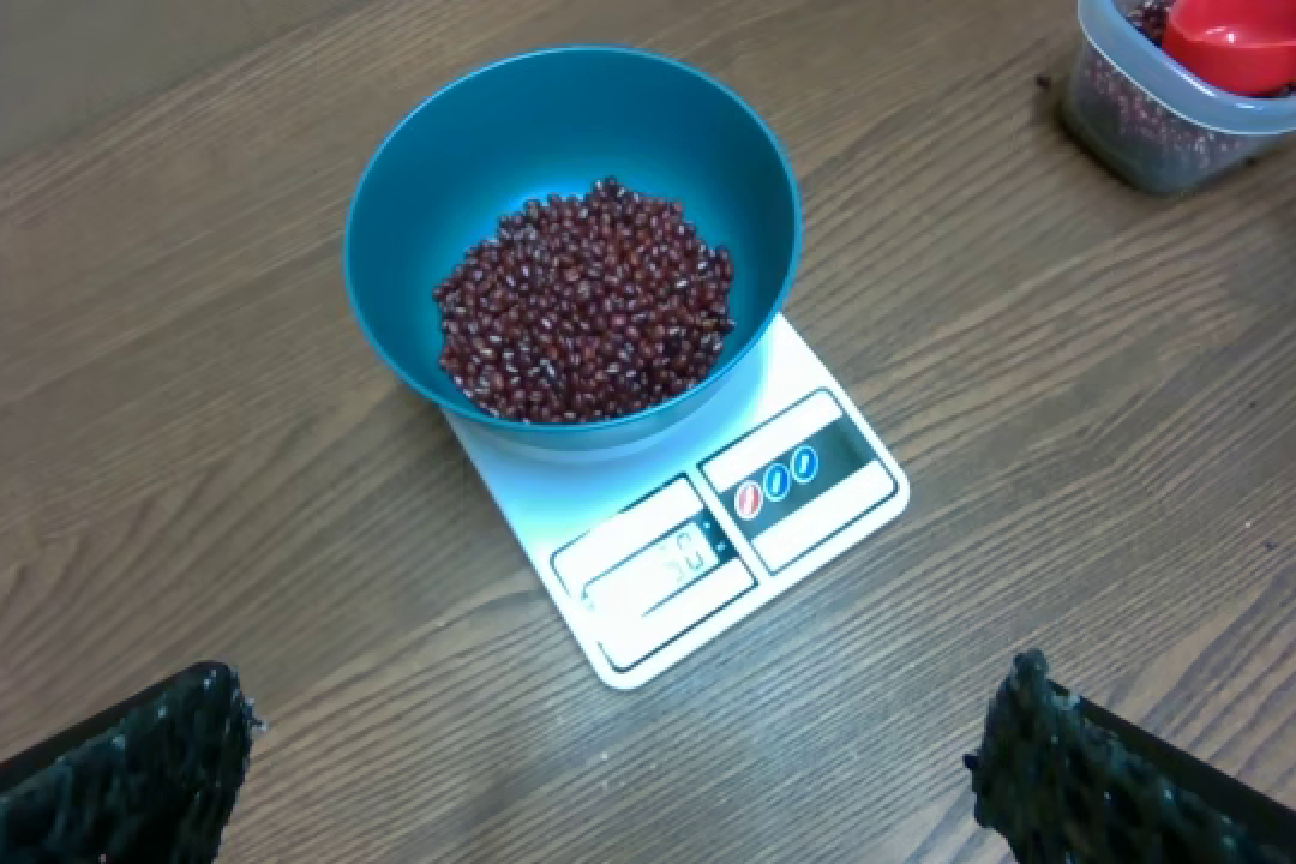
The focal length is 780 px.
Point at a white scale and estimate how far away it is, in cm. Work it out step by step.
Pixel: (675, 526)
Edges: (530, 559), (832, 376)
Apparent span = √((832 - 530)² + (559 - 376)²) = 353 px
Physical span ≈ 15.2 cm
Depth = focal length × physical span / apparent span = 780 × 15.2 / 353 = 33.6 cm
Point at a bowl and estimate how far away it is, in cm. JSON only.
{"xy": [572, 116], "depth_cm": 33.8}
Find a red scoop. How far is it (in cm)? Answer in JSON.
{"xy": [1244, 44], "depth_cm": 34.5}
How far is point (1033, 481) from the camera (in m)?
0.341
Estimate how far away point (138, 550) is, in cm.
35.5
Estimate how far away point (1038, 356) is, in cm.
36.3
